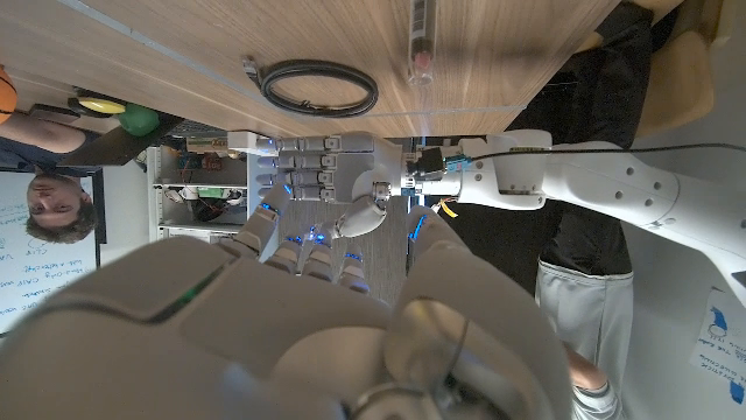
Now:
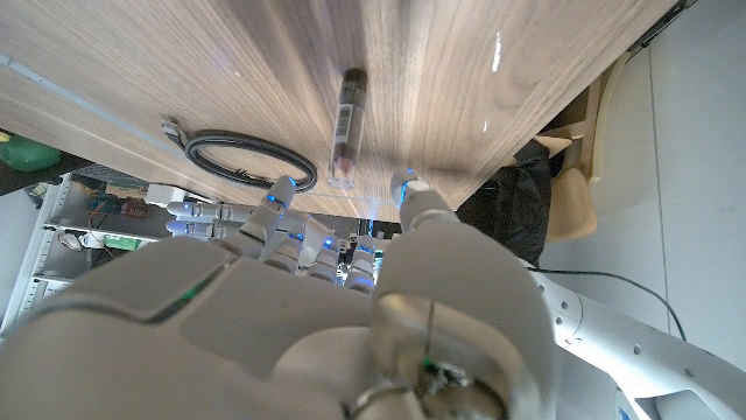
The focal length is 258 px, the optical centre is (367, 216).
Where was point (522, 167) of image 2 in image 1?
[610, 46]
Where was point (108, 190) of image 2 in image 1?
[189, 149]
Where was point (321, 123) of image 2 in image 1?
[385, 28]
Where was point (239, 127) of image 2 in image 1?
[306, 53]
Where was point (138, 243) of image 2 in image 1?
[222, 191]
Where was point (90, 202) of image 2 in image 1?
[178, 161]
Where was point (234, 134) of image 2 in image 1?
[302, 62]
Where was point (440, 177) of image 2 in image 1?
[509, 66]
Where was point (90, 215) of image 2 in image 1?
[181, 172]
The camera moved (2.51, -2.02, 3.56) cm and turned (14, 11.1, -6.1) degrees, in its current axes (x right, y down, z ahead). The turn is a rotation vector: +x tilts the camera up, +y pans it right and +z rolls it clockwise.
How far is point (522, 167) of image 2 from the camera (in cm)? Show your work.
In image 1: (610, 46)
Lens distortion: small, but non-square pixels can throw off triangulation
Depth by eye ≈ 101.4 cm
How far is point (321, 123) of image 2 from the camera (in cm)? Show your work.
In image 1: (385, 28)
Lens distortion: small, but non-square pixels can throw off triangulation
Depth by eye ≈ 25.7 cm
